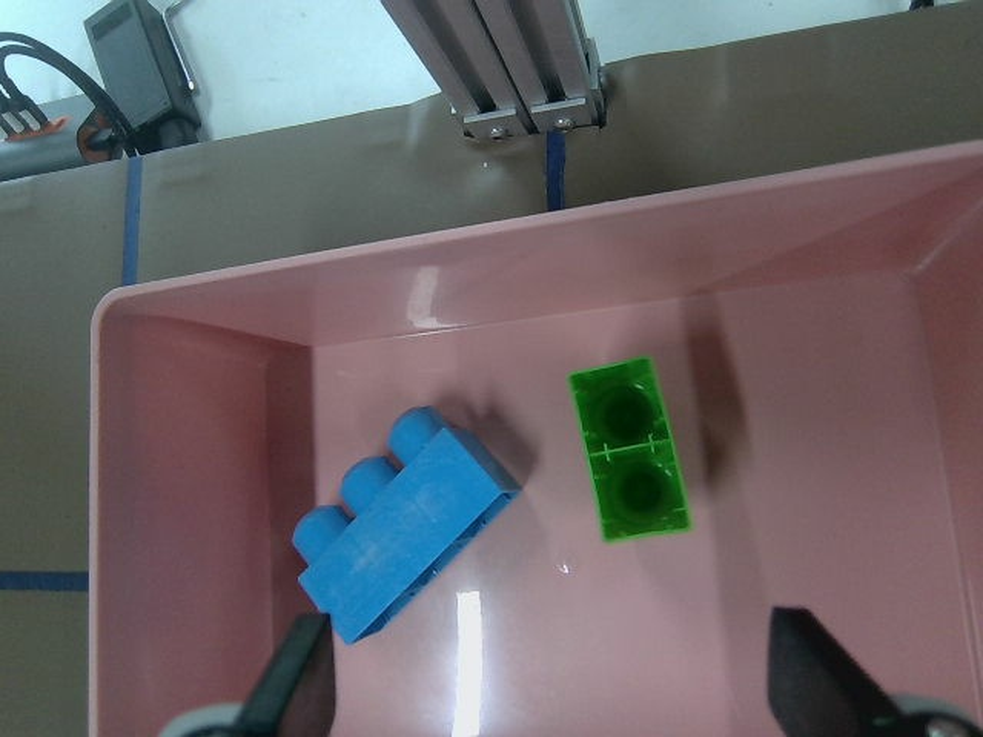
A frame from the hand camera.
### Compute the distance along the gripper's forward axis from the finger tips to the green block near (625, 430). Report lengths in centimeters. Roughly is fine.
12 centimeters

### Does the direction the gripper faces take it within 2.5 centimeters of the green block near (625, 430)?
no

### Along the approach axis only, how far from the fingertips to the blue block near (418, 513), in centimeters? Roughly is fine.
14 centimeters

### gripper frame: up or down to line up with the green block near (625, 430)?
up

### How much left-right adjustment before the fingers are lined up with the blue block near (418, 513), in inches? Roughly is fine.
left by 2 inches

